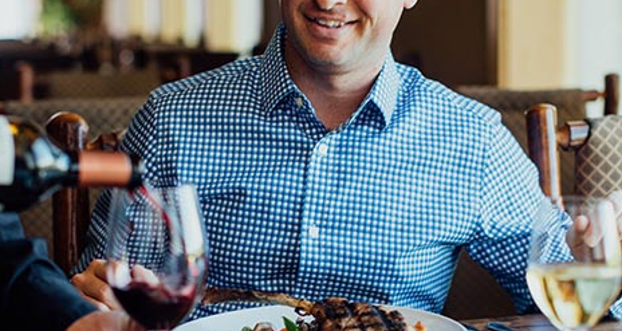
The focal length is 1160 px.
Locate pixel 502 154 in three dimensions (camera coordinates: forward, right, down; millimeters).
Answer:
(2039, 336, -19)

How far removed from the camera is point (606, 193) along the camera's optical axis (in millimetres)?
2179

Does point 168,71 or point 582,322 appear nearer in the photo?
point 582,322

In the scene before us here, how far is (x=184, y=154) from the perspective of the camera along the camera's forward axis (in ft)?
6.56

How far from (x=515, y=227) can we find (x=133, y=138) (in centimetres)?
69

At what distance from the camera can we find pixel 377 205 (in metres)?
1.96

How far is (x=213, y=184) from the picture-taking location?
1.97 metres

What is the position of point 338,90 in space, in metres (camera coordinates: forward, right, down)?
(2.00, 0.05, -0.13)

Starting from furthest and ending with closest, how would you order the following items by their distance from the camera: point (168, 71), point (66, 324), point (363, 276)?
point (168, 71) → point (363, 276) → point (66, 324)

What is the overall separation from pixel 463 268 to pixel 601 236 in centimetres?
143

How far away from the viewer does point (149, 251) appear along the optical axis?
110 cm

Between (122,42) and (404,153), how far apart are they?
10.8 m

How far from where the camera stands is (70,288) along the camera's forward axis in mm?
1271

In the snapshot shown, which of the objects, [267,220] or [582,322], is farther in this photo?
[267,220]

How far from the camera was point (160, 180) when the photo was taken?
2006 mm

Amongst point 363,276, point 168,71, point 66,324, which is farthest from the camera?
point 168,71

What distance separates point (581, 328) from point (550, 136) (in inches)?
34.5

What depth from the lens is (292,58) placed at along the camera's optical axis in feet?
6.75

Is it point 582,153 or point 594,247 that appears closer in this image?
point 594,247

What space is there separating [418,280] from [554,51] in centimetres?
254

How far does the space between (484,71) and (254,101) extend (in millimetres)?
2569

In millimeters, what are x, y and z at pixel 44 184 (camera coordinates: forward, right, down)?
(996, -229, 16)

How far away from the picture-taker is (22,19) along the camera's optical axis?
2032cm
